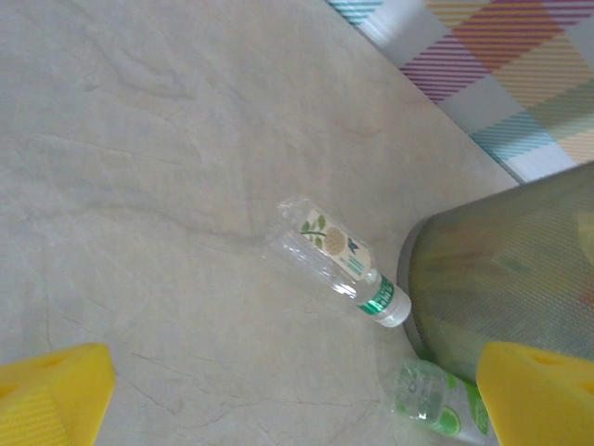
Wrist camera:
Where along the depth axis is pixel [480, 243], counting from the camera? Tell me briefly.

Around 13.8 inches.

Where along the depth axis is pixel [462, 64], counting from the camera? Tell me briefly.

Around 19.4 inches.

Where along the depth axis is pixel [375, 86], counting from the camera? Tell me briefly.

Around 18.8 inches.

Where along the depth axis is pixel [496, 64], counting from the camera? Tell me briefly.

Around 18.9 inches.

